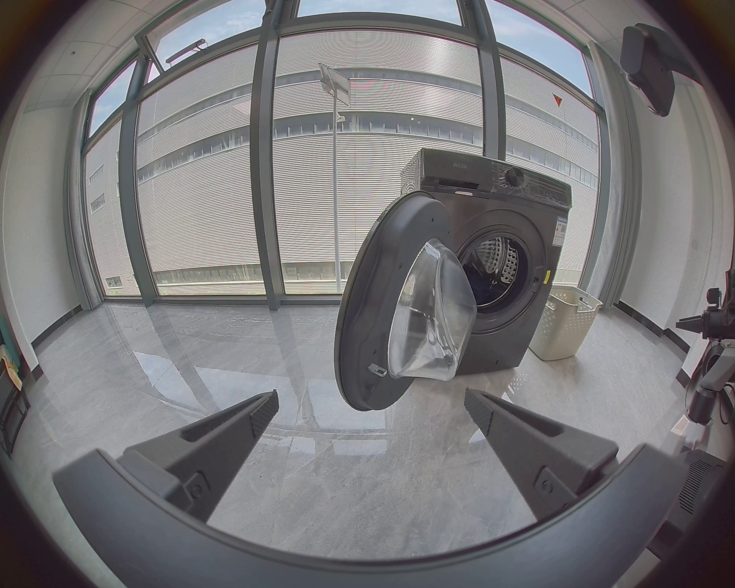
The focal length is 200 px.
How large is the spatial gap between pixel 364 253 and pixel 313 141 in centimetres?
125.3

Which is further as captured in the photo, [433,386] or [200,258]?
[200,258]

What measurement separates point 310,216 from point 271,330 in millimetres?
771

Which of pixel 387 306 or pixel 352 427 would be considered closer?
pixel 387 306

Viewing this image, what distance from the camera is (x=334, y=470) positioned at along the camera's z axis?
17.96 inches

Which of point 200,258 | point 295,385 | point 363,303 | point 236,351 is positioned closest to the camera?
point 363,303

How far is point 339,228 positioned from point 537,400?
143.4 centimetres

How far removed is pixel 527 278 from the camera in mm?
601

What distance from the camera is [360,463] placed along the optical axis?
48.2 centimetres

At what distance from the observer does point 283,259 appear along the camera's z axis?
4.434 feet

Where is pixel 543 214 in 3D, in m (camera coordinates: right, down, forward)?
(0.586, -0.261, 0.497)

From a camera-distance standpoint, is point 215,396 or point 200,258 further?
point 200,258

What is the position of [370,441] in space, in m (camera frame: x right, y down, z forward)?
(0.012, 0.481, 0.550)

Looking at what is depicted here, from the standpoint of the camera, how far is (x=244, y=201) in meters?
1.136

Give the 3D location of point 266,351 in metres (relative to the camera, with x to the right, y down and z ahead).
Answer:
(-0.519, 0.304, 0.937)

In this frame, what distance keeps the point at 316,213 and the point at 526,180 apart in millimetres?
1143

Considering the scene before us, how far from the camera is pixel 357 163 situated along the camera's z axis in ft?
3.612

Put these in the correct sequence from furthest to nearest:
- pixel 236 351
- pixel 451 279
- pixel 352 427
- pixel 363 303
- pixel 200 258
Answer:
pixel 200 258 → pixel 236 351 → pixel 352 427 → pixel 451 279 → pixel 363 303

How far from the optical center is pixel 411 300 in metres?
0.293

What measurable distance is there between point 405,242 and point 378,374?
0.181 metres

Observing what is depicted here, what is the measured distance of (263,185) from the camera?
1.030m

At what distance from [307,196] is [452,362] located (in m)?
1.264

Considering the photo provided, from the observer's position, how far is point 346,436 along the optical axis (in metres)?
0.564
